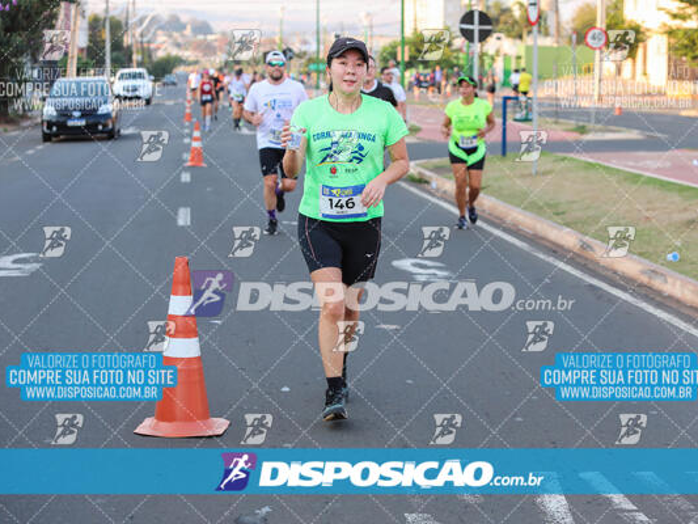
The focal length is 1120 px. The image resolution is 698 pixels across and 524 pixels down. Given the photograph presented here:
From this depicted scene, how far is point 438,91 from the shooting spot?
193ft

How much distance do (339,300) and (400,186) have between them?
1328 centimetres

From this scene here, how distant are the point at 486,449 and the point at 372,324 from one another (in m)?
3.01

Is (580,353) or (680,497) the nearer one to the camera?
(680,497)

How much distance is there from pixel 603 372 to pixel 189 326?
278 cm

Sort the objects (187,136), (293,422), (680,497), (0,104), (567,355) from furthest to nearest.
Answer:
(0,104), (187,136), (567,355), (293,422), (680,497)

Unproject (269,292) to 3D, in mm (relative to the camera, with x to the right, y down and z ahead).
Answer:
(-690, 266, 9702)

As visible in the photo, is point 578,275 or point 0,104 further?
point 0,104

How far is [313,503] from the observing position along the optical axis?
4.98 metres

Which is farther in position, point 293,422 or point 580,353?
point 580,353

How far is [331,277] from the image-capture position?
20.6ft

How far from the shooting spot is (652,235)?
484 inches

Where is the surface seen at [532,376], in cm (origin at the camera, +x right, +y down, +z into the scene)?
(117, 73, 712)

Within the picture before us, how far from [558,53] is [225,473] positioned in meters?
76.0

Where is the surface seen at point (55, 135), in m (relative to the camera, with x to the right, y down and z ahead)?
(-7.84, -3.38, 30.04)

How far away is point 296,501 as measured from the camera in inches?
197

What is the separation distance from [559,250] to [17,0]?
28.2m

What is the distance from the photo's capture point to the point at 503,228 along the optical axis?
1393 centimetres

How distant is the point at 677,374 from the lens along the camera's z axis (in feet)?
24.2

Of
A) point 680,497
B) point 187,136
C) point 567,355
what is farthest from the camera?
point 187,136

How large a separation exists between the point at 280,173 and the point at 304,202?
23.1 ft

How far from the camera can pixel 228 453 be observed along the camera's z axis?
18.2 feet

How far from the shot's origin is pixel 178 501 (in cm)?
500
